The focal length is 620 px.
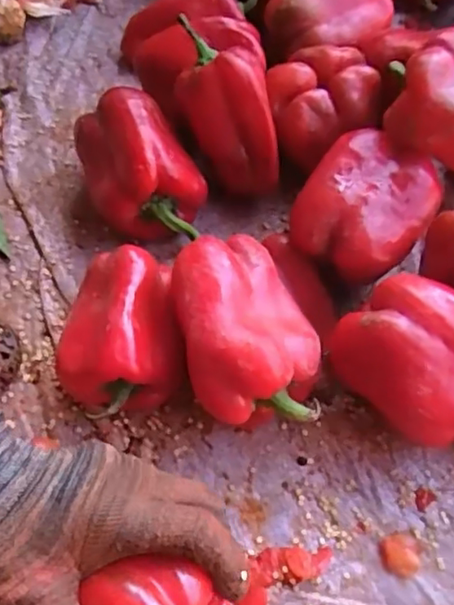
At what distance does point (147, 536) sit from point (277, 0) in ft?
1.520

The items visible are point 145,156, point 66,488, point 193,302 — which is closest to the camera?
point 66,488

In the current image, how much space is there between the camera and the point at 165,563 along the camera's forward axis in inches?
11.28

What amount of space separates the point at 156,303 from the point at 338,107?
0.218 metres

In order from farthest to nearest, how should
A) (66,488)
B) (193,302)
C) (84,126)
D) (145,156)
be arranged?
(84,126)
(145,156)
(193,302)
(66,488)

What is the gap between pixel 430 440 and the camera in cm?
39.5

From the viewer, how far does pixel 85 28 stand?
0.629 meters

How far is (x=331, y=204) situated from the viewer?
43.3 cm

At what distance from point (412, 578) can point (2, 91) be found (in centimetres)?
52.3

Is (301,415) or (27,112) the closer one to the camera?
(301,415)

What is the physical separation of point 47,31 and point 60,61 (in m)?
0.051

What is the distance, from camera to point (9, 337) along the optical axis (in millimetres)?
456

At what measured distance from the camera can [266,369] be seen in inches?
14.61

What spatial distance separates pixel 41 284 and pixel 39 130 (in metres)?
0.163

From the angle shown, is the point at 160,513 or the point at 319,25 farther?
the point at 319,25

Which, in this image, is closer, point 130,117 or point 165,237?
point 130,117

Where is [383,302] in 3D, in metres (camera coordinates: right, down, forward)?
(0.101, 0.000, 0.394)

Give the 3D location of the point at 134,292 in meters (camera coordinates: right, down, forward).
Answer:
(-0.063, -0.007, 0.423)

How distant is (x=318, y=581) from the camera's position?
39.7 centimetres

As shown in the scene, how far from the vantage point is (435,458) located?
42.9cm

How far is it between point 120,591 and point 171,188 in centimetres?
29.0

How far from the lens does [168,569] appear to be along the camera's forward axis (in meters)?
0.286

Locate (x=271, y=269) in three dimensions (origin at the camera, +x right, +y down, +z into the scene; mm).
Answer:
(31, -23, 428)
